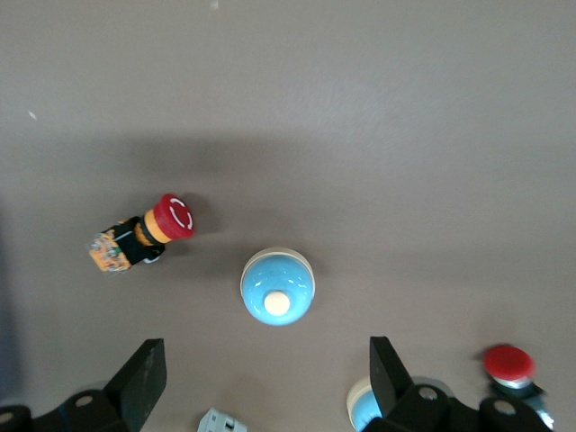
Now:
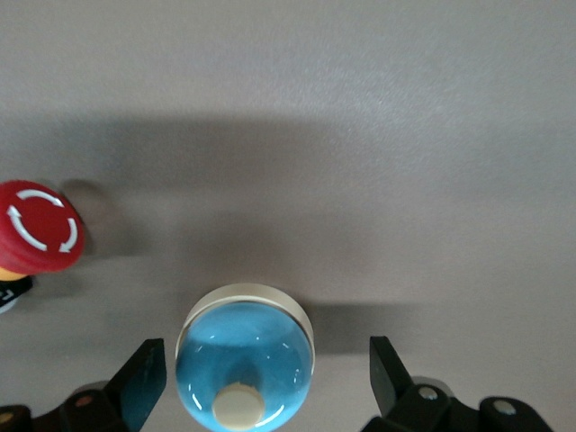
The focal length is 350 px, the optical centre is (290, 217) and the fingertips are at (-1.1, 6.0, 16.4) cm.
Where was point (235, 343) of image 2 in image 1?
[273, 274]
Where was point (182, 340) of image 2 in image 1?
[244, 275]
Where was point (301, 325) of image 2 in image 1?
[307, 267]
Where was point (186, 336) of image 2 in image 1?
[247, 272]
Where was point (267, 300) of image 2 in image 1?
[289, 254]
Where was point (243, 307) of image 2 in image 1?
[277, 257]
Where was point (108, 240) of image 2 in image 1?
[204, 224]
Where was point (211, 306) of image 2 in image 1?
[260, 258]
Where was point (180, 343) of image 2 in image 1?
[243, 276]
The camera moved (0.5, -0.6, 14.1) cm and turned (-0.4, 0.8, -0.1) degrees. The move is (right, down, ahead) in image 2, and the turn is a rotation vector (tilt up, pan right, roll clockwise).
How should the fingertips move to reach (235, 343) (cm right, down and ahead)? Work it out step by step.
Match in image 1: (273, 274)
Lens distortion: small
With the camera's turn undone = (273, 274) rotated by (0.4, -0.8, 0.1) degrees = (268, 272)
Disparity in y = 272 - 343 = -71 px
Pixels from centre = 272 - 217 = 55 px
Depth = (focal length * move down - pixels from centre * move ahead) / disparity = (350 * (-0.6) - 55 * 14.1) / (-71) = (-210 - 775.5) / (-71) = -985.5 / (-71) = 13.9 cm
Right of the camera = (x - centre x) * depth / focal length = (235 - 290) * 13.9 / 350 = -2.2 cm
Down from the camera = (y - centre y) * depth / focal length = (343 - 217) * 13.9 / 350 = 5.0 cm
Offset = (right, down, depth) - fingertips = (-2.2, 5.0, 13.9) - (-1.1, 6.0, 16.4) = (-1.1, -1.0, -2.5) cm
If I closed now, would that point be between the fingertips? maybe
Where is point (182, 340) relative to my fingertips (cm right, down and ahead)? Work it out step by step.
Match in image 1: (244, 275)
Lens distortion: small
With the camera's turn undone = (244, 275) rotated by (0.4, -0.8, 0.1) degrees = (239, 273)
Disparity in y = 273 - 340 = -67 px
Pixels from centre = 273 - 217 = 56 px
Depth = (focal length * move down - pixels from centre * move ahead) / disparity = (350 * (-0.6) - 56 * 14.1) / (-67) = (-210 - 789.6) / (-67) = -999.6 / (-67) = 14.9 cm
Right of the camera = (x - centre x) * depth / focal length = (182 - 290) * 14.9 / 350 = -4.6 cm
Down from the camera = (y - centre y) * depth / focal length = (340 - 217) * 14.9 / 350 = 5.2 cm
Offset = (right, down, depth) - fingertips = (-4.6, 5.2, 14.9) - (-1.1, 6.0, 16.4) = (-3.5, -0.8, -1.5) cm
If I closed now, would that point be between the fingertips? maybe
